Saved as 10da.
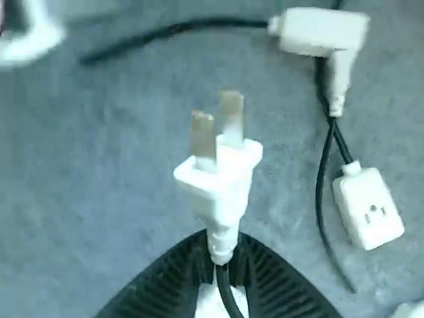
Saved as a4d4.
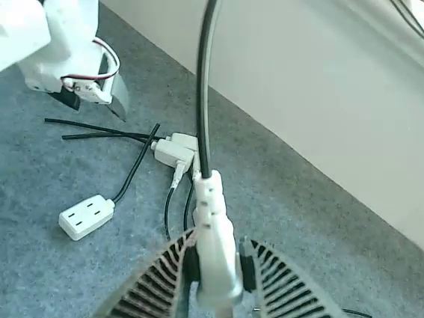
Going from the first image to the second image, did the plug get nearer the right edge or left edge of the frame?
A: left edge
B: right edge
A
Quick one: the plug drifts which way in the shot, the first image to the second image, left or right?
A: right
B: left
B
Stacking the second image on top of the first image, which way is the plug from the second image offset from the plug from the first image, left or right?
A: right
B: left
B
